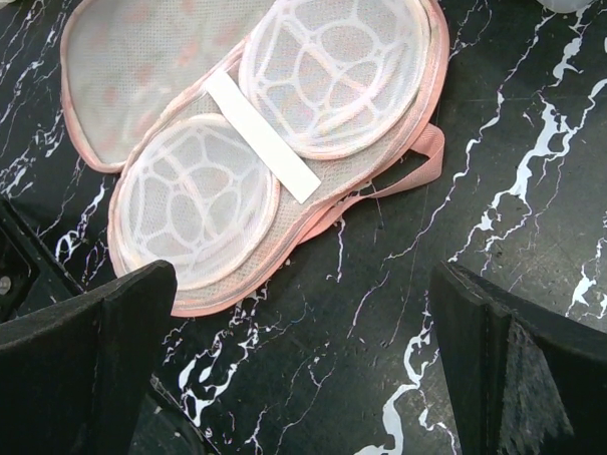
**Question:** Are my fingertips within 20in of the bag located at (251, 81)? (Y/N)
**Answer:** Y

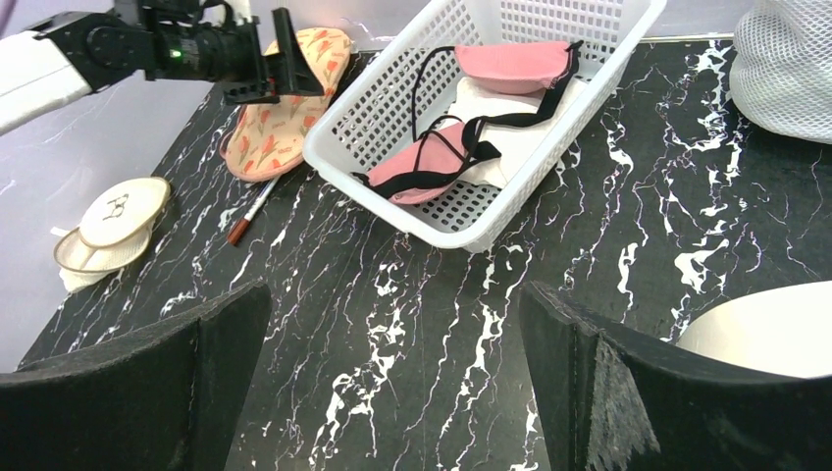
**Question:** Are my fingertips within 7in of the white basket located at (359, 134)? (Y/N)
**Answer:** N

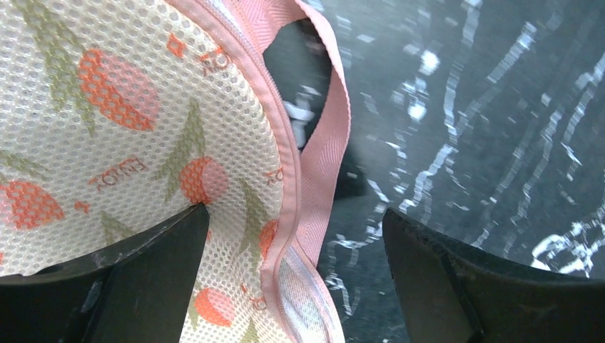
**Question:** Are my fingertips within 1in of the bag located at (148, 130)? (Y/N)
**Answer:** N

